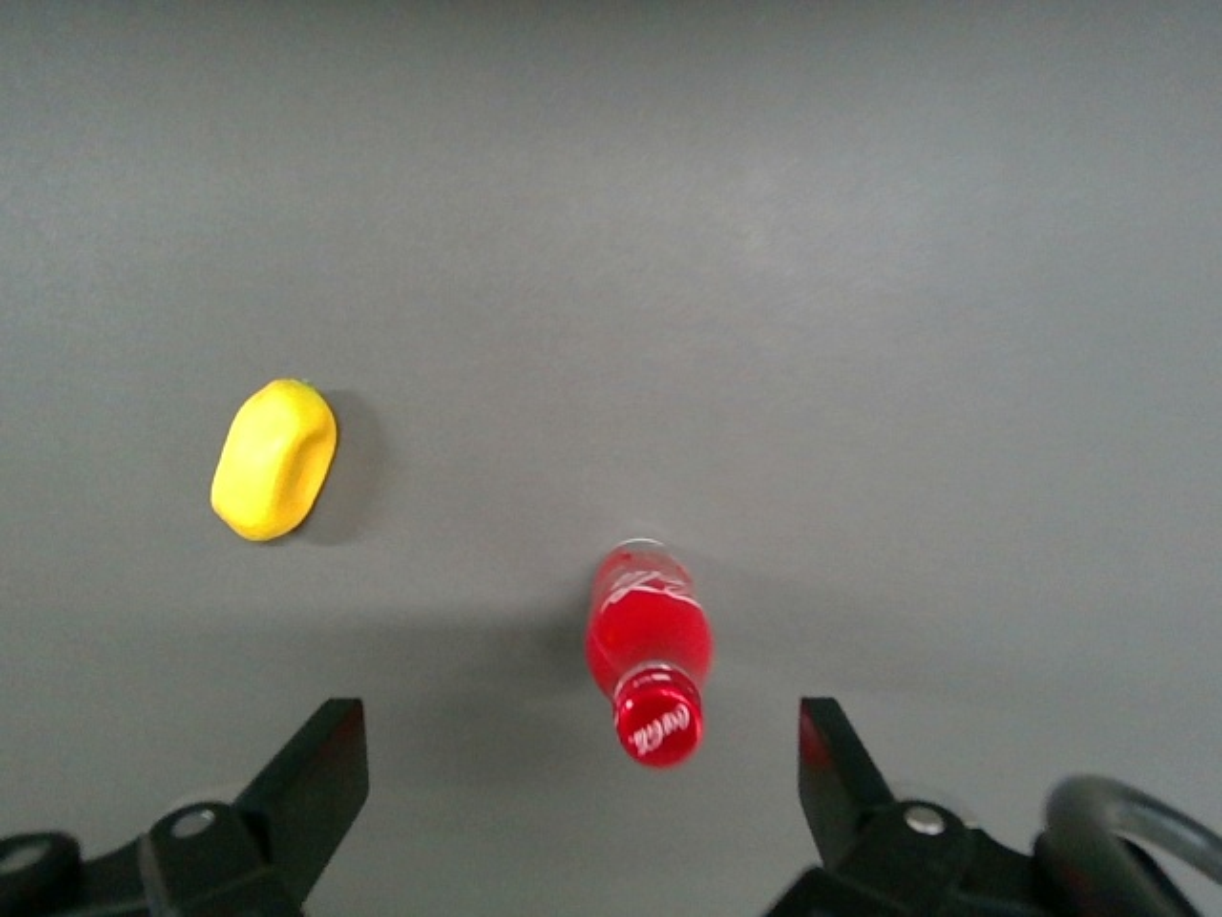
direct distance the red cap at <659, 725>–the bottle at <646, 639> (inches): 1.7
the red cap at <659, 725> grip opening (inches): 1.0
